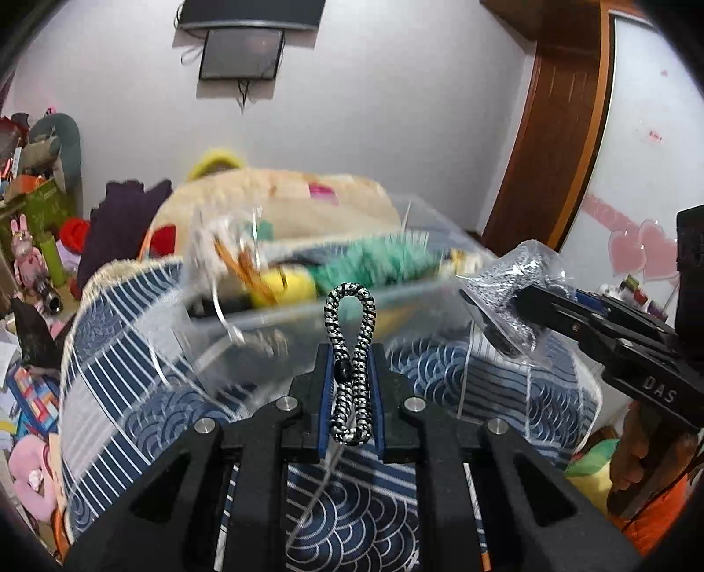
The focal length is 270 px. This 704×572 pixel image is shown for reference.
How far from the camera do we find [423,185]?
181.0 centimetres

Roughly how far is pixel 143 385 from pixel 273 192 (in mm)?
605

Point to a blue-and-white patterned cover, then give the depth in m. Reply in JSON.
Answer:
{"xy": [131, 387], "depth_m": 0.149}

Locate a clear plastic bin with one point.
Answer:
(307, 299)

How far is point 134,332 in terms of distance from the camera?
18.8cm

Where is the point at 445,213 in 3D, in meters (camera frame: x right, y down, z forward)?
(0.756, -0.575, 2.046)

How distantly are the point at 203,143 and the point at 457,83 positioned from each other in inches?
64.32

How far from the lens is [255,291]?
161mm

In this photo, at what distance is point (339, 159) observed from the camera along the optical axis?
1.48 metres

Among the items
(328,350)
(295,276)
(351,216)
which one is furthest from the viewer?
(351,216)

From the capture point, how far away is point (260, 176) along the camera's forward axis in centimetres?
70.2

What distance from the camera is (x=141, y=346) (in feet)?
0.59

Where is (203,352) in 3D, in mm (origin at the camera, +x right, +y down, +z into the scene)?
(-85, 39, 135)

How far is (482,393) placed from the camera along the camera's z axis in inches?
7.73

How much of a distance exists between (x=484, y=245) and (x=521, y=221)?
0.47 m

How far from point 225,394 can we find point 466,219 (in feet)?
7.80

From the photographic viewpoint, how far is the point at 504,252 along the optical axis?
6.615 feet

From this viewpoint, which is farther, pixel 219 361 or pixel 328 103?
pixel 328 103

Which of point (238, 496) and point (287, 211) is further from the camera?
point (287, 211)
